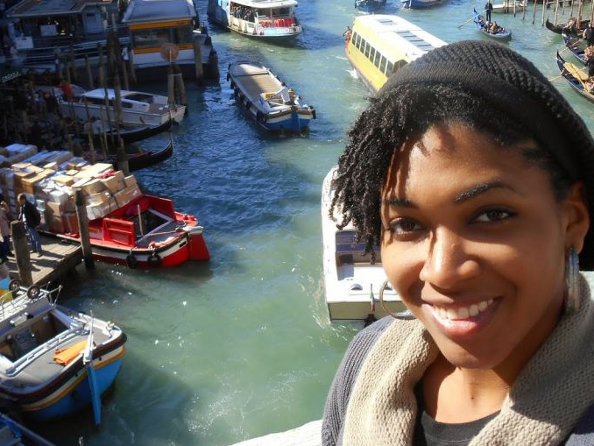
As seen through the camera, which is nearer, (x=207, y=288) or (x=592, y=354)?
(x=592, y=354)

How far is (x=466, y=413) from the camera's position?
1.52 m

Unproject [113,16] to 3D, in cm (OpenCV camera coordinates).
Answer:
(-850, -958, 3354)

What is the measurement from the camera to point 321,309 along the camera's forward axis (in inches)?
447

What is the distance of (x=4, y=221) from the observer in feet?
40.9

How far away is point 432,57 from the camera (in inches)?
51.8

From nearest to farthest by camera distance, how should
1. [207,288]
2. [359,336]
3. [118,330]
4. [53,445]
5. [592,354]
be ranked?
[592,354], [359,336], [53,445], [118,330], [207,288]

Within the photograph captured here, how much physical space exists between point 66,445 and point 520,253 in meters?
9.01

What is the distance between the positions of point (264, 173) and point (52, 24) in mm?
15207

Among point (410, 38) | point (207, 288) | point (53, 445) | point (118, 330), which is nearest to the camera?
point (53, 445)

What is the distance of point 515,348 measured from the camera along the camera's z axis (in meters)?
1.39

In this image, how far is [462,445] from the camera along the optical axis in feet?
4.81

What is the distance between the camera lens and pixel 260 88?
23326 millimetres

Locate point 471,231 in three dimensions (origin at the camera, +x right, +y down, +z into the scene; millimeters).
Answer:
(302, 15, 1262)

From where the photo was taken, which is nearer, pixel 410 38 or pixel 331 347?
pixel 331 347

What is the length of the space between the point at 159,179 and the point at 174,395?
8.75m

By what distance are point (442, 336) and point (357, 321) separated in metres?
8.87

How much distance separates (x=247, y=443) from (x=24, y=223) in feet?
30.5

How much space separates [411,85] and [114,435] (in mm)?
8838

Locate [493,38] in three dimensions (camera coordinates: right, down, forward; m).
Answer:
(8.29, -7.79, 30.49)

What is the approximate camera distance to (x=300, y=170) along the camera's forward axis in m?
17.8

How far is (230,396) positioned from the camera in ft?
31.6

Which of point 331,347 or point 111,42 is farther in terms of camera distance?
point 111,42
